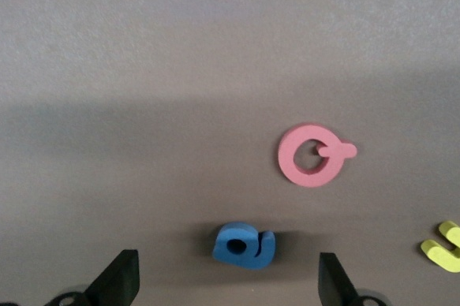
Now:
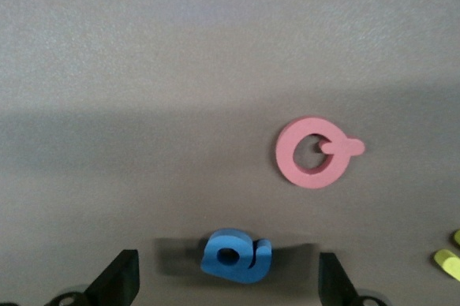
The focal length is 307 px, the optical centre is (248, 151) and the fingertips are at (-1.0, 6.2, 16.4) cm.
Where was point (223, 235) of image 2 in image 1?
[232, 228]
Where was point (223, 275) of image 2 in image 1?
[232, 262]
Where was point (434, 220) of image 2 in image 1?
[421, 214]
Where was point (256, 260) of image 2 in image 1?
[262, 249]
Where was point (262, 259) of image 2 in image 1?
[267, 249]
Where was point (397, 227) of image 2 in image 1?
[387, 220]
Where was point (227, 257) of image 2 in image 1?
[235, 246]
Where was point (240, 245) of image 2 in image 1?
[247, 236]
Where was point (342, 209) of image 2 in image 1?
[337, 204]
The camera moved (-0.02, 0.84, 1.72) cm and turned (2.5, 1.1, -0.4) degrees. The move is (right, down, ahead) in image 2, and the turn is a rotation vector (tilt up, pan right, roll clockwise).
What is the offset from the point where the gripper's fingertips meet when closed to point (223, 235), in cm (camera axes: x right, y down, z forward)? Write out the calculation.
Match in image 1: (232, 228)
Lens distortion: small
Corrected for the turn = (232, 228) rotated by (-2.5, -1.1, 0.4) degrees = (225, 242)
Disparity in y = 242 - 235 = 7 px, too small to triangulate
Depth by eye ≈ 14.6 cm
Right of the camera = (x - centre x) × depth / focal length = (223 - 248) × 14.6 / 307 = -1.2 cm
Down from the camera = (y - centre y) × depth / focal length = (235 - 151) × 14.6 / 307 = 4.0 cm
Offset = (right, down, depth) - fingertips = (-1.2, 4.0, 14.6) - (-1.0, 6.2, 16.4) = (-0.2, -2.2, -1.8) cm
Between the fingers? no
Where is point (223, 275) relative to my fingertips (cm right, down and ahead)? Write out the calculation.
Match in image 1: (232, 262)
Lens distortion: small
Corrected for the turn = (232, 262) rotated by (-2.5, -1.1, 0.4) degrees = (225, 277)
Disparity in x = 225 - 223 = 2 px, too small to triangulate
Depth by eye ≈ 14.9 cm
Right of the camera = (x - centre x) × depth / focal length = (223 - 248) × 14.9 / 307 = -1.2 cm
Down from the camera = (y - centre y) × depth / focal length = (275 - 151) × 14.9 / 307 = 6.0 cm
Offset = (right, down, depth) - fingertips = (-1.2, 6.0, 14.9) - (-1.0, 6.2, 16.4) = (-0.2, -0.2, -1.5) cm
Between the fingers? yes
